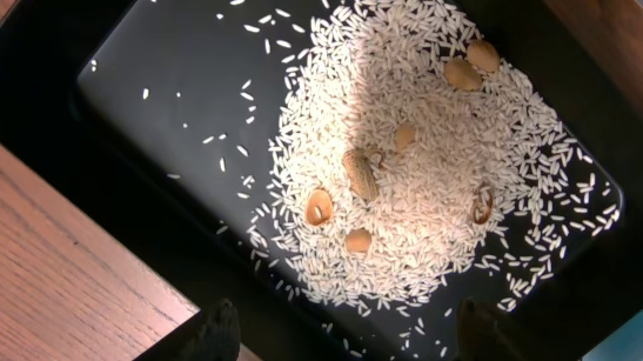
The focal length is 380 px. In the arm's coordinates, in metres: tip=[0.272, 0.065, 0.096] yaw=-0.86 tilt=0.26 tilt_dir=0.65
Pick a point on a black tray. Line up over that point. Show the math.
Black tray: pixel (68, 11)
Spot straight below the gripper: (339, 210)
Error right in the picture ≈ -0.112 m
Error up in the picture ≈ 0.090 m
Picture right, in the arm's axes = (cos(yaw), sin(yaw)) = (cos(-0.86), sin(-0.86)) = (0.652, -0.758)
Picture up, in the arm's axes = (-sin(yaw), cos(yaw)) = (0.758, 0.652)
Move = error right × picture right + error up × picture up = -0.112 × (0.652, -0.758) + 0.090 × (0.758, 0.652) = (-0.005, 0.144) m
New position = tip + move = (0.272, 0.065) + (-0.005, 0.144) = (0.267, 0.209) m
Distance to move = √((-0.005)² + 0.144²) = 0.144 m
Lined up before the move (within 0.02 m)? 0.144 ≥ 0.02, so no
